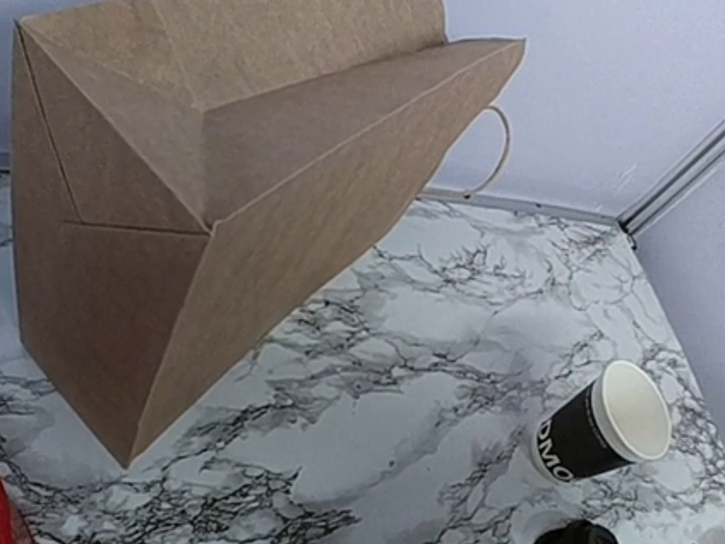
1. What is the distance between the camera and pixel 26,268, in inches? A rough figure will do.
11 in, roughly.
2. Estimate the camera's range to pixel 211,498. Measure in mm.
Somewhere near 361 mm.
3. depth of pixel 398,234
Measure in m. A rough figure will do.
That's 0.59 m.
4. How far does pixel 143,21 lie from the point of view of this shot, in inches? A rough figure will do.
It's 8 in away.
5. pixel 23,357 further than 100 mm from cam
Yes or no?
Yes
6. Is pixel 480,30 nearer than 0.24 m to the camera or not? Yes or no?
No
